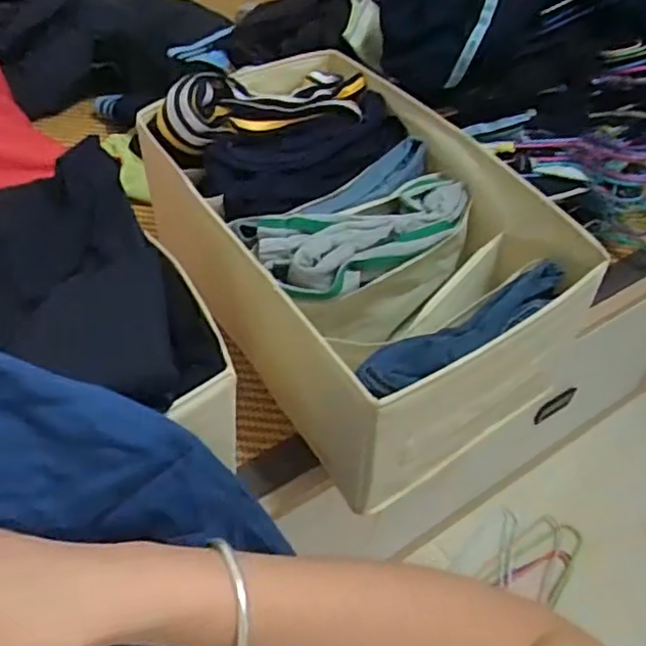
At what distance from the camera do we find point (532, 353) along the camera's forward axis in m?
0.528

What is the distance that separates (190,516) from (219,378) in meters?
0.110

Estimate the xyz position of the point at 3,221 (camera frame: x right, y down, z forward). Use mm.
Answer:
(-240, -76, 501)

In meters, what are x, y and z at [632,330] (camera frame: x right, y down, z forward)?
(0.486, 0.012, 1.059)

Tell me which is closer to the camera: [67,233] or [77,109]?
[67,233]

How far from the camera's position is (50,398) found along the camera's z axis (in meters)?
0.363

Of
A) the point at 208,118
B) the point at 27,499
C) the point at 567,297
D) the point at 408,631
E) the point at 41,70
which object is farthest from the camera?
the point at 41,70

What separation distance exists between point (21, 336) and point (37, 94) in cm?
67.2

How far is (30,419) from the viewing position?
14.08 inches

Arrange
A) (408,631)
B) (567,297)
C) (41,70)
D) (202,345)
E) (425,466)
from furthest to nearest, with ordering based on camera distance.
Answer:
(41,70)
(425,466)
(567,297)
(202,345)
(408,631)

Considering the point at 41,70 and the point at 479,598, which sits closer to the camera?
the point at 479,598

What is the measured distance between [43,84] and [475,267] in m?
0.715

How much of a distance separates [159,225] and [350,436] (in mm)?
345

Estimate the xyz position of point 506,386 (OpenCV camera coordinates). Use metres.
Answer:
(0.151, 0.053, 0.555)

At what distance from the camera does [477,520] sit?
926 mm

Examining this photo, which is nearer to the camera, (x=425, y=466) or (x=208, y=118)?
(x=425, y=466)

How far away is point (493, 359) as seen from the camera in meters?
0.498

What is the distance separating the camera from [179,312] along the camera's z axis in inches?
19.09

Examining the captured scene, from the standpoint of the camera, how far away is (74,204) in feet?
1.714

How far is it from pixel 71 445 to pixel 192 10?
856mm

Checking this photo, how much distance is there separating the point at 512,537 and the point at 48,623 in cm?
80.1

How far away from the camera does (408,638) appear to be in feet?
1.104

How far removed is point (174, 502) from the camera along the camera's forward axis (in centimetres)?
46.3
